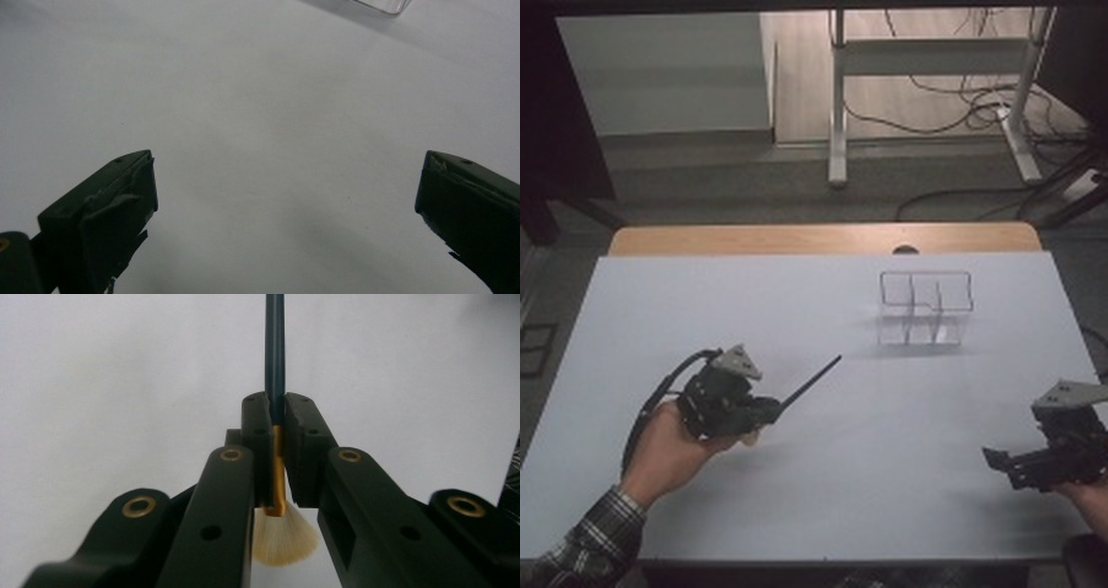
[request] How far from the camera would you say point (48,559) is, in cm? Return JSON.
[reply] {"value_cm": 14}
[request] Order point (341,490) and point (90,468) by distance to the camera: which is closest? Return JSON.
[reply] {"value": "point (341,490)"}
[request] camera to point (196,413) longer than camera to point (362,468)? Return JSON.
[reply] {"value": true}
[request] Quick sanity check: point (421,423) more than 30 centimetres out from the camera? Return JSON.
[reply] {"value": false}
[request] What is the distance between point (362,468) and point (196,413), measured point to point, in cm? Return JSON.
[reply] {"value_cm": 13}
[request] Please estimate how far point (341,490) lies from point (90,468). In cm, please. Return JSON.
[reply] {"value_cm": 15}
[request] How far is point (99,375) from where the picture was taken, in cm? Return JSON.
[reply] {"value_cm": 17}
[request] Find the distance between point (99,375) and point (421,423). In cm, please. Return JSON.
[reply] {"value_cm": 23}
